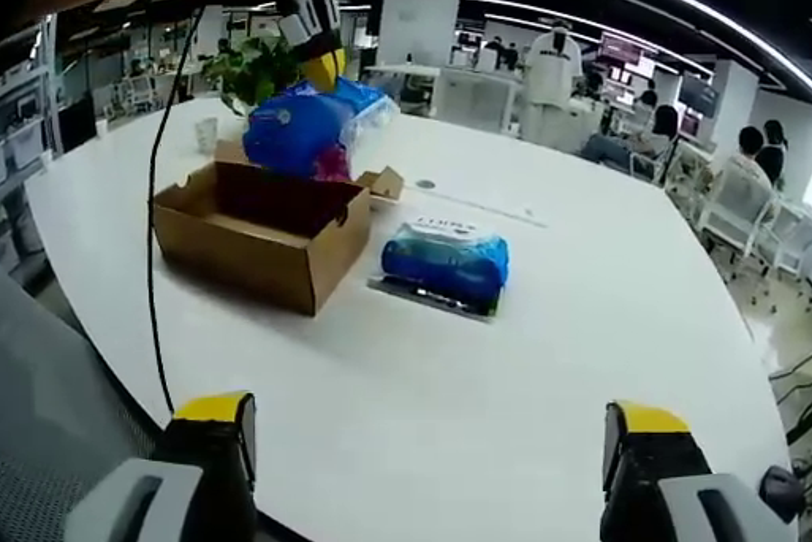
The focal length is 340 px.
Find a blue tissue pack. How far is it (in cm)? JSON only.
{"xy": [456, 260], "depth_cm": 37.6}
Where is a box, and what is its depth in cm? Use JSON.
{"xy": [292, 252], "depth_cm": 30.6}
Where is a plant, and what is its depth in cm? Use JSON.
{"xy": [252, 73], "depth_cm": 61.5}
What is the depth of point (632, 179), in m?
0.981
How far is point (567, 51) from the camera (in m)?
2.262
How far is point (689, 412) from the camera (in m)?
0.265
